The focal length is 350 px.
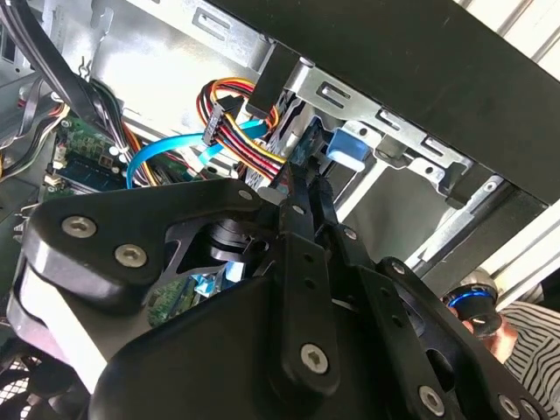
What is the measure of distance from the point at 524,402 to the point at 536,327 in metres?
0.752

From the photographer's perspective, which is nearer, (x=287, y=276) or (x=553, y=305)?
(x=287, y=276)

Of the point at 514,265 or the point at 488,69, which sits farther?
the point at 514,265

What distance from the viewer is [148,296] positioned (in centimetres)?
7.1

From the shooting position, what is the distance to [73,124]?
0.288 metres

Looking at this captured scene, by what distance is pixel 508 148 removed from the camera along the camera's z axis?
12.8cm

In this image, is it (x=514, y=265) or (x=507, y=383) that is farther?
(x=514, y=265)

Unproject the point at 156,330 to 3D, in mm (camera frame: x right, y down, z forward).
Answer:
(-22, 22, 63)

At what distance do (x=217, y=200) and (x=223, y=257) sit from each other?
1.8 cm

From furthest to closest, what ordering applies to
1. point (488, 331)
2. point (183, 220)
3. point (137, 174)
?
1. point (488, 331)
2. point (137, 174)
3. point (183, 220)

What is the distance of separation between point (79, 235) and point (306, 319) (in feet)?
0.160

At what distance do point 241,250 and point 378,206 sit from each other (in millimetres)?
173

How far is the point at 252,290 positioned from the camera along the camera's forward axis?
82mm

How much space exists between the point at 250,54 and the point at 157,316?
0.385 meters

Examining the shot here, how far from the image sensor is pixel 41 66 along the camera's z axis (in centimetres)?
16.1

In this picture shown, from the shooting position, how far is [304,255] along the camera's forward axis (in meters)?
0.092

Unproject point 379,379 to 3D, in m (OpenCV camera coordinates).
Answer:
(0.022, 0.036, 0.074)

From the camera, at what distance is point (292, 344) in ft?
0.209

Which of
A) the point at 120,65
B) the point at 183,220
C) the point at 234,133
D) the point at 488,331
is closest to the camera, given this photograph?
the point at 183,220

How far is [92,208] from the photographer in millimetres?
76

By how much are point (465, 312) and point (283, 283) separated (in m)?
0.382

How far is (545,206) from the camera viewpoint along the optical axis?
5.59 inches

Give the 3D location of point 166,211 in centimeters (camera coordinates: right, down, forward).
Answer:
(-2.8, 0.1, 8.8)
